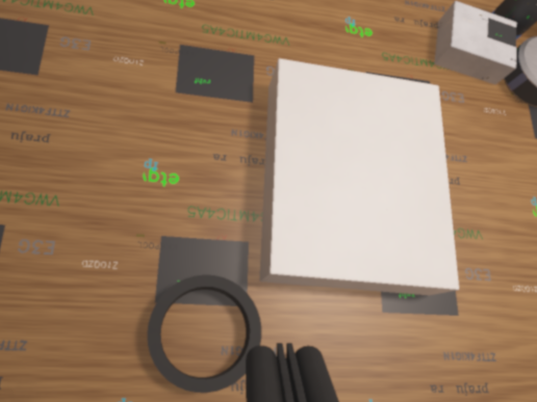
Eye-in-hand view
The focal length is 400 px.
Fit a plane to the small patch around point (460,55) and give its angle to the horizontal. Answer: Approximately 89°
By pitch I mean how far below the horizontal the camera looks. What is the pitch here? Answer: Approximately 67°
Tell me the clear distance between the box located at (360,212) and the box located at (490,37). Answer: Approximately 0.078 metres
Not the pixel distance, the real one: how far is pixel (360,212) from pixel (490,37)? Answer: Approximately 0.309 metres
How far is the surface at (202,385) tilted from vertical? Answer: Approximately 90°
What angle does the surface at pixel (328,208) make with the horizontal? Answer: Approximately 0°
